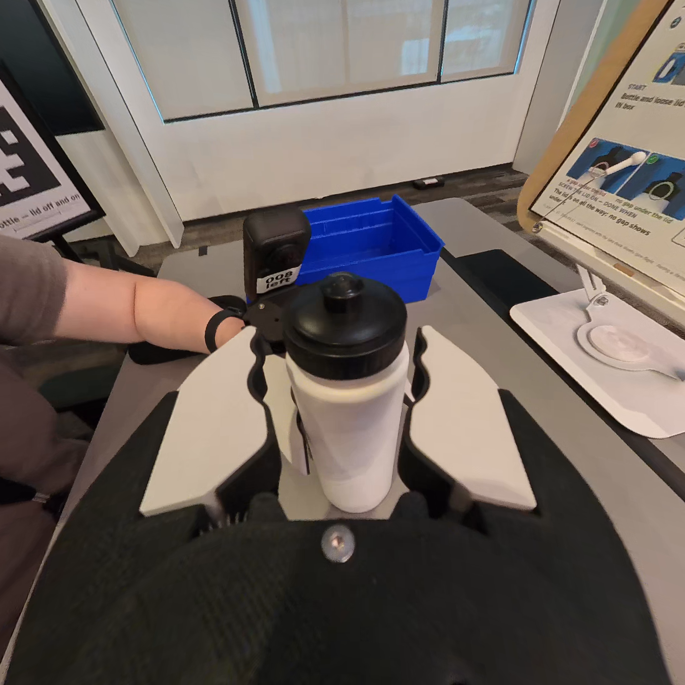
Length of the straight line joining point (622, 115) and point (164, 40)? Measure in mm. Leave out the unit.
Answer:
2841
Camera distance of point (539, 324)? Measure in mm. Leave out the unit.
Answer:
412
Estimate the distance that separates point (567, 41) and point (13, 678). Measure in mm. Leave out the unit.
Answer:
3720
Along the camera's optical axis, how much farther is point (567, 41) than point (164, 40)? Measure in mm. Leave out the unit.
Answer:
322
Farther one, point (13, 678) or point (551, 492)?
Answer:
point (551, 492)
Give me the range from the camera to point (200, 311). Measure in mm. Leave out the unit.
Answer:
379
